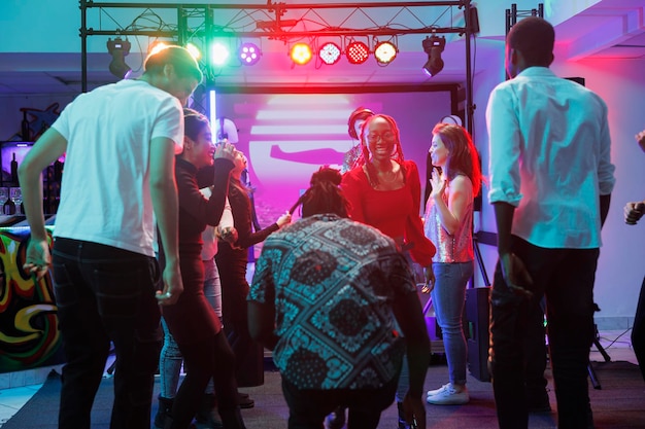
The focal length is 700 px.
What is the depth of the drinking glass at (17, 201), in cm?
742.4
